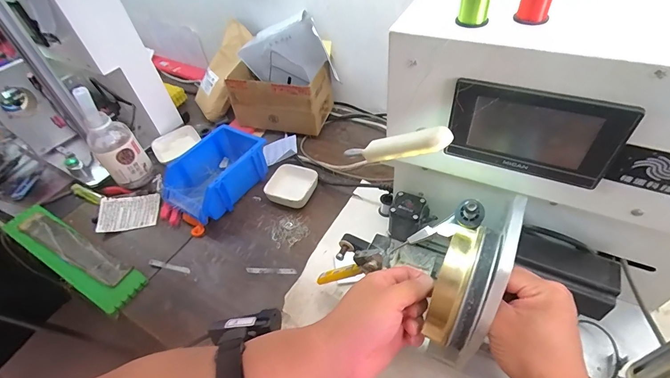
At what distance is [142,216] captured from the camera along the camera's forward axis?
0.65 meters

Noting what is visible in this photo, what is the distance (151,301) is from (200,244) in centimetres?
11.4

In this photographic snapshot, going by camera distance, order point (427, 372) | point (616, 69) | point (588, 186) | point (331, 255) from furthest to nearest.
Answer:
point (331, 255) → point (427, 372) → point (588, 186) → point (616, 69)

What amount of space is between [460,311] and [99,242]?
0.62 m

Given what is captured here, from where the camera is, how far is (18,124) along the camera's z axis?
69.7 cm

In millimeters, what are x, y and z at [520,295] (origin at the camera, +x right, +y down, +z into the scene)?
(168, 97, 315)

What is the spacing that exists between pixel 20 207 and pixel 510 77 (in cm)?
88.1

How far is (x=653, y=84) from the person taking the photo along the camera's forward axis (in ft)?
0.81

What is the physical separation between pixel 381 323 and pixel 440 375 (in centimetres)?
18.0

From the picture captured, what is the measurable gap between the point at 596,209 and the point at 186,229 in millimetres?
591

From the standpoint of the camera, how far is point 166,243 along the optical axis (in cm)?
60.3

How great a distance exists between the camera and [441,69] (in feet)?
1.04

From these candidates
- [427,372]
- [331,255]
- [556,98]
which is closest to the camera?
[556,98]

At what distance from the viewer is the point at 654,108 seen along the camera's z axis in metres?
0.26

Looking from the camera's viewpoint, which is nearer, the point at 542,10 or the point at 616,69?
the point at 616,69

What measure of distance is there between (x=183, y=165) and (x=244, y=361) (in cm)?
46.7

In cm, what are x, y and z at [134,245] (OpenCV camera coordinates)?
(-35.6, 10.0, 61.7)

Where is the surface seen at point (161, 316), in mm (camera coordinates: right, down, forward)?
(-257, 188, 513)

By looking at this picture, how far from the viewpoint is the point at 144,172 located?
68.8 centimetres

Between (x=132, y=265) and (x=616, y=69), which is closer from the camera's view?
(x=616, y=69)

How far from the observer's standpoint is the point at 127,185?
69.0cm

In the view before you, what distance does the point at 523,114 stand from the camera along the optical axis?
303mm

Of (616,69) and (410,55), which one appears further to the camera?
(410,55)
